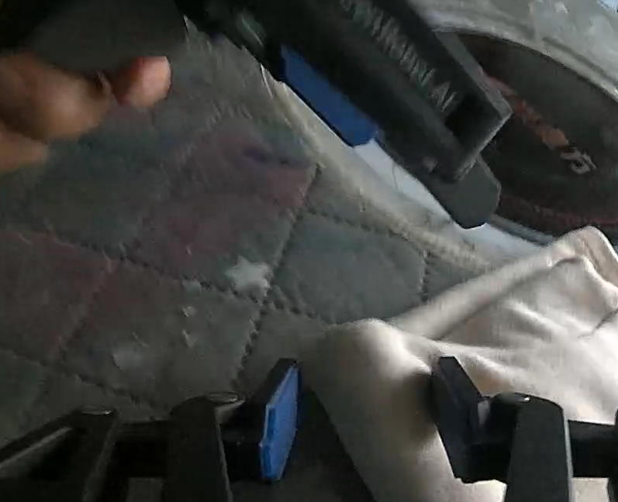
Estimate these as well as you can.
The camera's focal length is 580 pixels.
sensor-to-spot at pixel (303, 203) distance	23.7 centimetres
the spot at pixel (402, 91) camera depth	12.7 centimetres
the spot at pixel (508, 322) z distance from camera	19.3 centimetres
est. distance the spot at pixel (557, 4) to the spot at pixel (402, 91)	49.7 centimetres
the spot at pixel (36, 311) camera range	17.8 centimetres
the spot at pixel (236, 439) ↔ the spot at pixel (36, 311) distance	12.1 centimetres
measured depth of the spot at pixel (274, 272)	21.0 centimetres
